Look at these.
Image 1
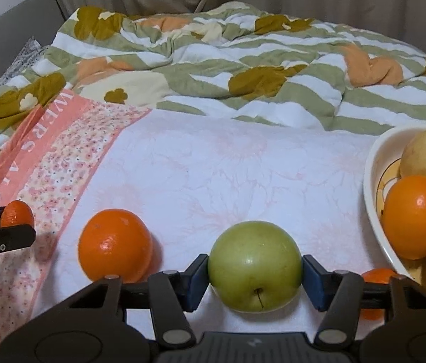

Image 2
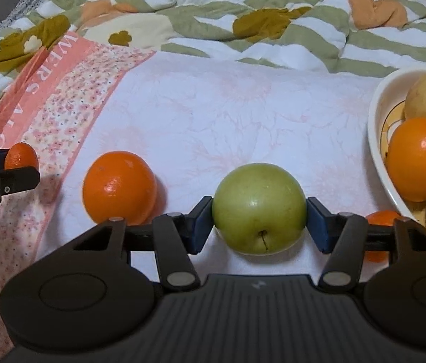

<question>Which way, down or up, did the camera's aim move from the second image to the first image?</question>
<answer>up</answer>
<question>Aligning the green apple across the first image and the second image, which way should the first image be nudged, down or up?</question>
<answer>up</answer>
